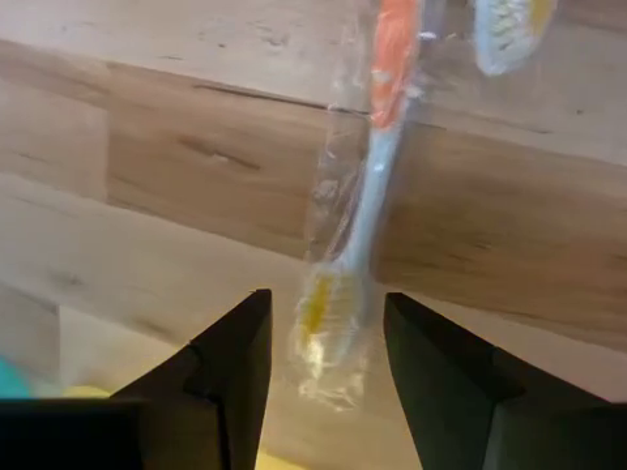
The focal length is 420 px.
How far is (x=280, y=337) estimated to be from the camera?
0.431ft

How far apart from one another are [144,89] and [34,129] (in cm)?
4.6

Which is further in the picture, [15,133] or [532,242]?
[15,133]

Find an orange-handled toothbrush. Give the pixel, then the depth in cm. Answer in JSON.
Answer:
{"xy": [363, 209], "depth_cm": 11.3}

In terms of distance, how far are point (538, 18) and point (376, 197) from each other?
0.053 m

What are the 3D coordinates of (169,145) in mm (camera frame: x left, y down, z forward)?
(43, -26, 124)

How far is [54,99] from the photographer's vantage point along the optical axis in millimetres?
131

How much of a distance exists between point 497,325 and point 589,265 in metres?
0.026

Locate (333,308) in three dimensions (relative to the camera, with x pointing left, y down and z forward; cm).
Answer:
(-0.6, 2.1, 12.1)

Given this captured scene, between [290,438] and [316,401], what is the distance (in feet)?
0.061

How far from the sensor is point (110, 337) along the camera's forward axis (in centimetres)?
15.1

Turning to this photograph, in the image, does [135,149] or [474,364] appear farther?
[135,149]

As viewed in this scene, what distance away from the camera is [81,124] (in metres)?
0.130

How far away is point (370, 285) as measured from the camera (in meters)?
0.119

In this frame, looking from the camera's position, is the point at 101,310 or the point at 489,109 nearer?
the point at 489,109

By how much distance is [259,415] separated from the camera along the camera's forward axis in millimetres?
77

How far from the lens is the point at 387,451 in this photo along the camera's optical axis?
13.1cm

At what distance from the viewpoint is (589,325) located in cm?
10.6
